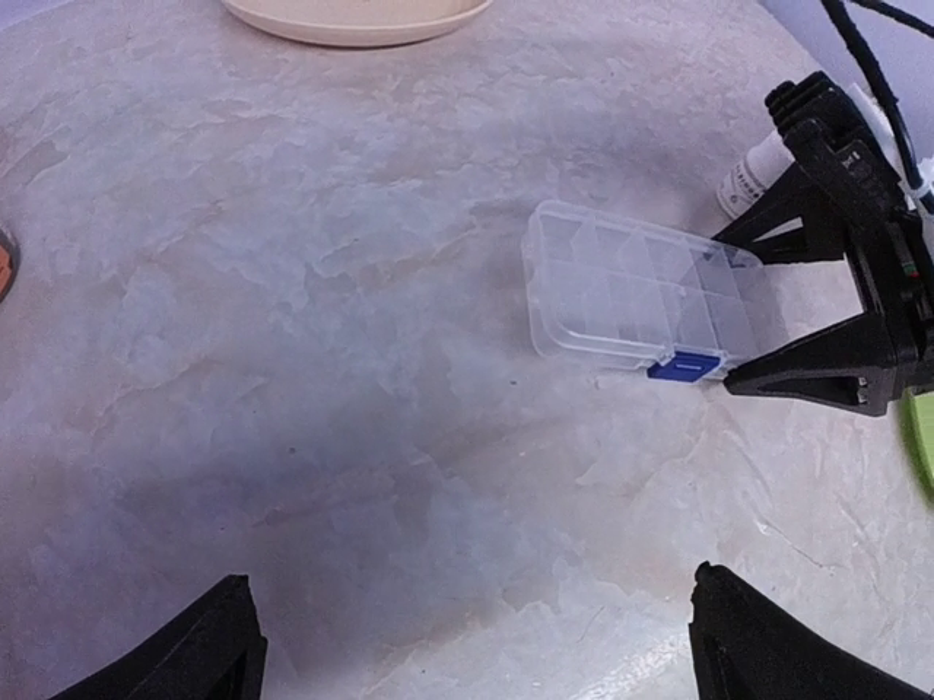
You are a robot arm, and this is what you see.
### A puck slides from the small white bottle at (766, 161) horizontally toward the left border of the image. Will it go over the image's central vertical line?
Yes.

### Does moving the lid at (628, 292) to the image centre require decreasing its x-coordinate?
Yes.

